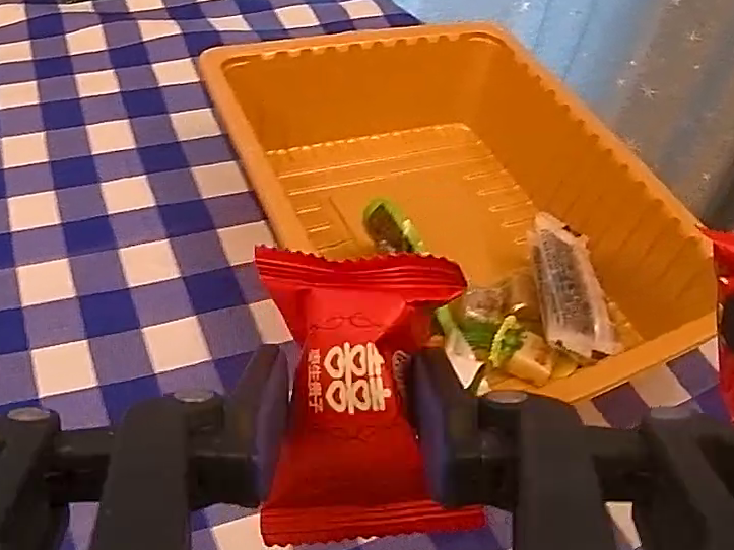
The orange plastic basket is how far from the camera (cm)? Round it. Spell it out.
fifty-two centimetres
